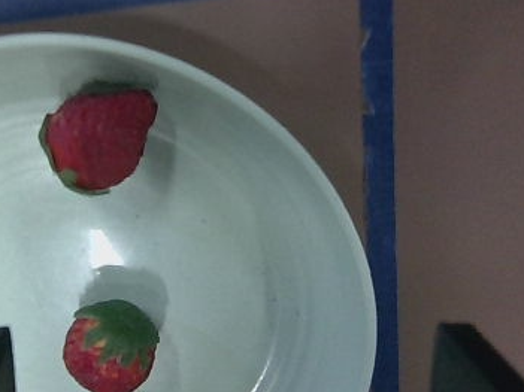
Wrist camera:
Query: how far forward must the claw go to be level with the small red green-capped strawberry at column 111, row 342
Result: 6.0 cm
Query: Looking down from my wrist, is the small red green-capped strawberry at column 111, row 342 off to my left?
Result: yes
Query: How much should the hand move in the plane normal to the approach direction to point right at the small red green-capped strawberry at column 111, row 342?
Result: left by 3.2 cm, down by 2.8 cm
